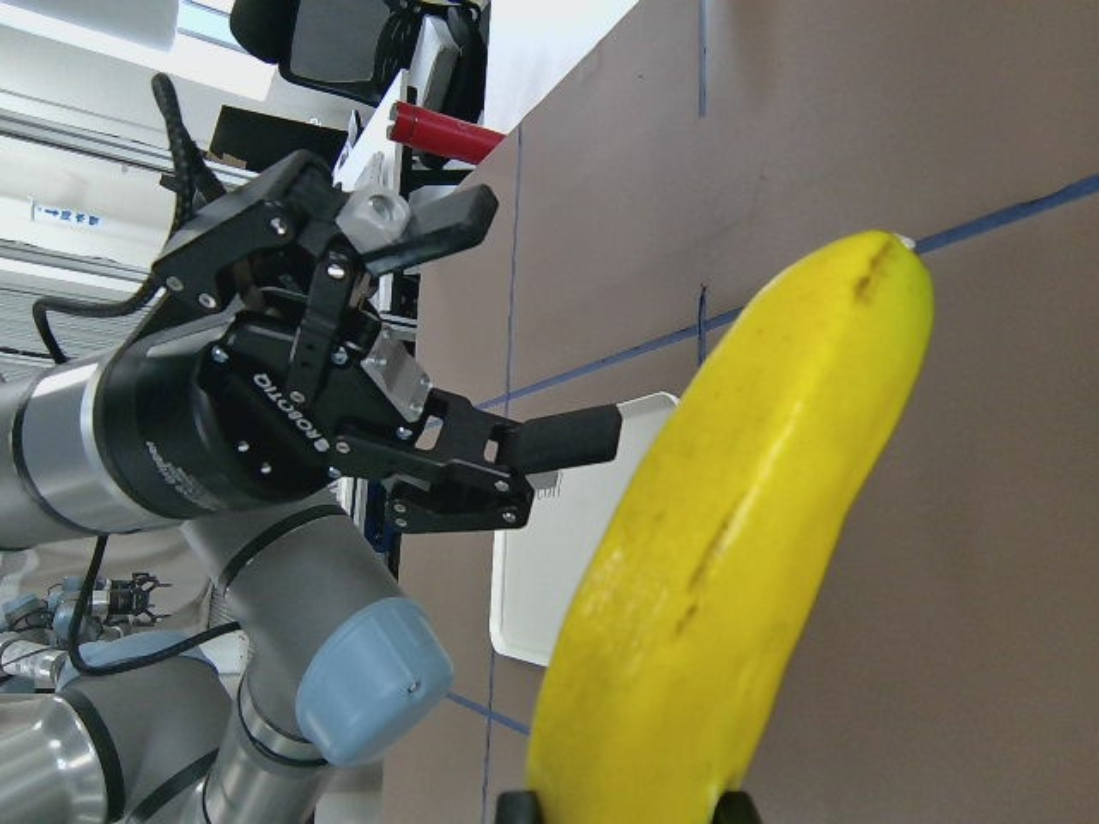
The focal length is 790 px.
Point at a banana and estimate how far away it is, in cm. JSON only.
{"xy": [696, 593], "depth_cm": 11.1}
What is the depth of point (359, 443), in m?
0.30
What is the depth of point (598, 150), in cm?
92.0
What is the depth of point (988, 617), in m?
0.45
